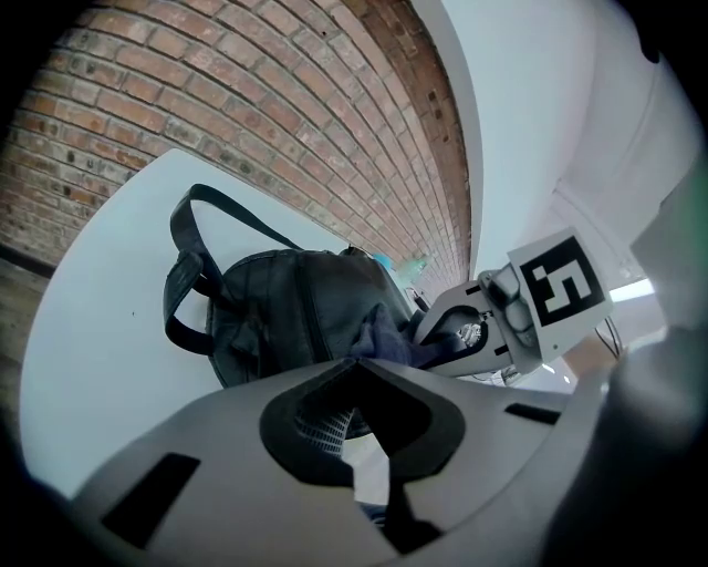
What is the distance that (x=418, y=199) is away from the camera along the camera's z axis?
748 millimetres

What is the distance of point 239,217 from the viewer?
29.3 cm

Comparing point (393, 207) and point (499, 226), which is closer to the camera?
point (393, 207)

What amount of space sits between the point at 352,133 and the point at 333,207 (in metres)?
0.27

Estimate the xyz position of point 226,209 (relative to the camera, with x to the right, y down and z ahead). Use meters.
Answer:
(-0.254, -0.138, 0.271)

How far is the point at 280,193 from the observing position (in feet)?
1.56

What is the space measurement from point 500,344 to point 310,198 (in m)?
0.61

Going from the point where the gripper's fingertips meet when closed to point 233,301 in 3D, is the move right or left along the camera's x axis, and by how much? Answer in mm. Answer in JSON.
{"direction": "left", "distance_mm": 129}

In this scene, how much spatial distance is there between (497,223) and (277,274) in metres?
1.46

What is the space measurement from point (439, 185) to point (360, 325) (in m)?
0.84

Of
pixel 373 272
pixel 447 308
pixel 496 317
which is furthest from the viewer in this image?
pixel 373 272

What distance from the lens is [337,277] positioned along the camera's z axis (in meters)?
0.26

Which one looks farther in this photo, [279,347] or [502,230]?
[502,230]

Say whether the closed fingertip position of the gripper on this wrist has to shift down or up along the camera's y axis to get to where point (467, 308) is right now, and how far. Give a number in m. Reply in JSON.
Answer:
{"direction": "up", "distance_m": 0.023}

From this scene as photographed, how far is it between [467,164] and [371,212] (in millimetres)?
533

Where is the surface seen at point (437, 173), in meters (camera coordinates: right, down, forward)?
(0.386, -0.492, 0.651)

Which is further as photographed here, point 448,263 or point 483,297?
point 448,263

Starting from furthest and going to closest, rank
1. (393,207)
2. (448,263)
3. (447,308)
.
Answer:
(448,263) → (393,207) → (447,308)

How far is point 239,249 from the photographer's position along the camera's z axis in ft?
0.84

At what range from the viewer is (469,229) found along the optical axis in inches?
48.27

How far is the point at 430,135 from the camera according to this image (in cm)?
48.7

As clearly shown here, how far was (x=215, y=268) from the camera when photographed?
0.434 feet

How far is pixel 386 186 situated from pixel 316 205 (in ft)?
0.96

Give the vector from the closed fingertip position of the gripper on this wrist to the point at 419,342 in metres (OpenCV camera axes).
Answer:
(0.066, 0.018, 0.064)

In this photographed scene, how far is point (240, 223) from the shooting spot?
29.3 centimetres

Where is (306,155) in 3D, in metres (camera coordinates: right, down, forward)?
(-0.139, -0.367, 0.419)

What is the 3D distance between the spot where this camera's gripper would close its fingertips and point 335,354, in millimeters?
73
